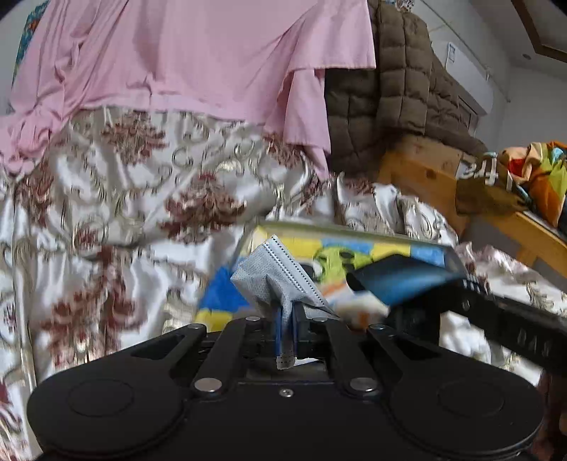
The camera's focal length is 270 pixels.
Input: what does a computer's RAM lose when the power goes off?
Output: Its stored data
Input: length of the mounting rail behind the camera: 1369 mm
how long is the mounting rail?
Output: The mounting rail is 1369 mm long.
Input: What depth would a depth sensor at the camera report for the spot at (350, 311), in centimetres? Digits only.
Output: 22.6
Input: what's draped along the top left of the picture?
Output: It's a large piece of pink fabric.
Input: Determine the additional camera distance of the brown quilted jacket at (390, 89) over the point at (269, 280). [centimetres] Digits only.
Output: 44.1
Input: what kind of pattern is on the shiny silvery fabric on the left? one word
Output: Floral
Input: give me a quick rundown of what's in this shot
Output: A black gripper is in front of a crumpled pale grey cloth and a blue and yellow box-like container, with patterned fabric, a pink cloth and a dark quilted item behind.
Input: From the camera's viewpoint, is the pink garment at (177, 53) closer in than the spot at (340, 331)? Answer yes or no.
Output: no
